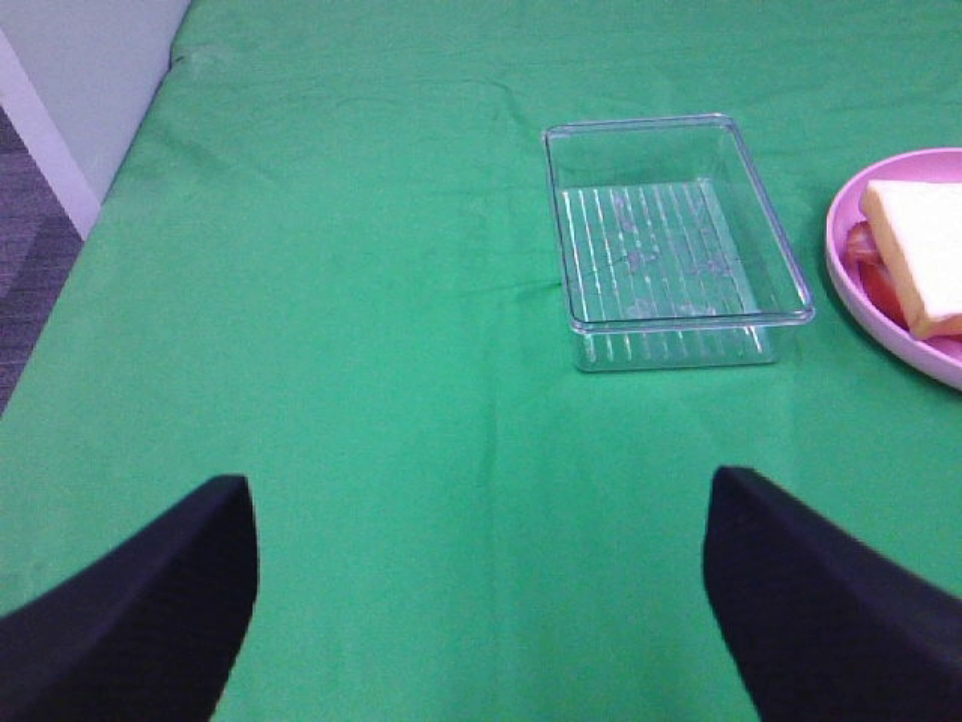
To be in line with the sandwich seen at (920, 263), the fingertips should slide 25.1 centimetres to the right.
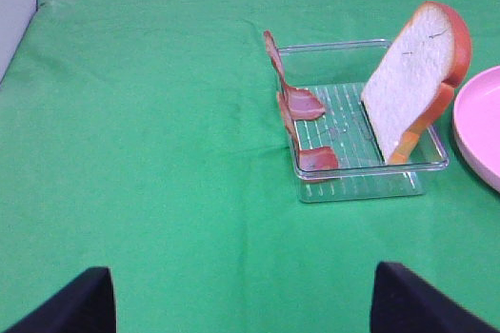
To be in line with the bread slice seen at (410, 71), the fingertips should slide 16.3 centimetres to the right.
